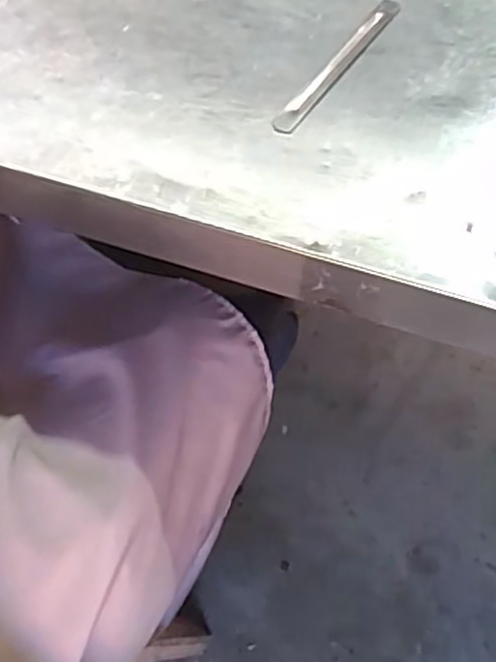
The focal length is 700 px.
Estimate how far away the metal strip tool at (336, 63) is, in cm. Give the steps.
Edges: (396, 1), (277, 133)
Actual size across the line of sight ≈ 9.9 cm
Size in pixels = √((396 - 277)² + (133 - 1)²) = 178 px
Distance from the camera = focal length × actual size / size in pixels = 700 × 9.9 / 178 = 38.9 cm
